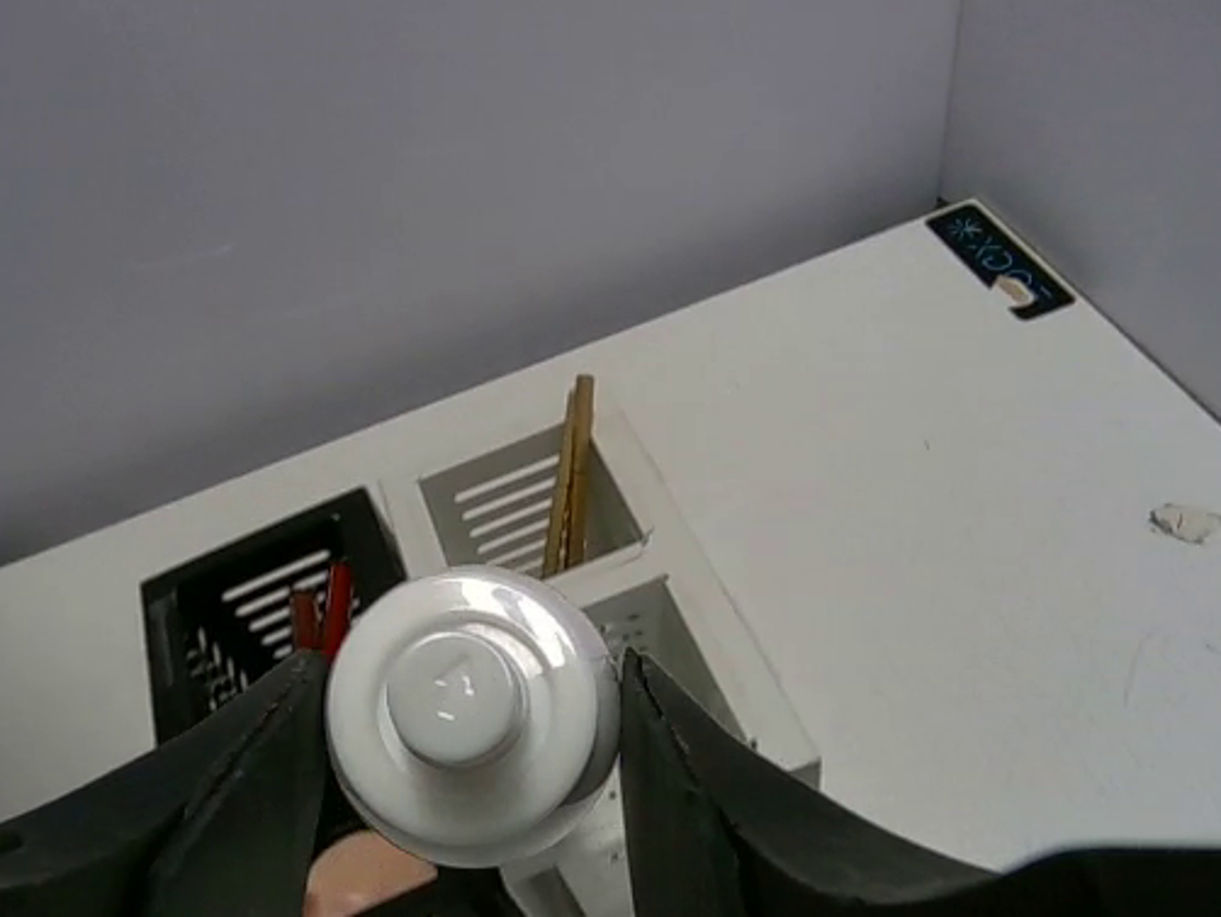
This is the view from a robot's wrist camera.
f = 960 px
gripper aperture needed for the bottle seen at (475, 684) in cm?
Answer:
about 3.8 cm
As seen in the photo, which lies farther from the camera: the black organizer box seen at (215, 611) or the bottle seen at (475, 684)?
Answer:
the black organizer box
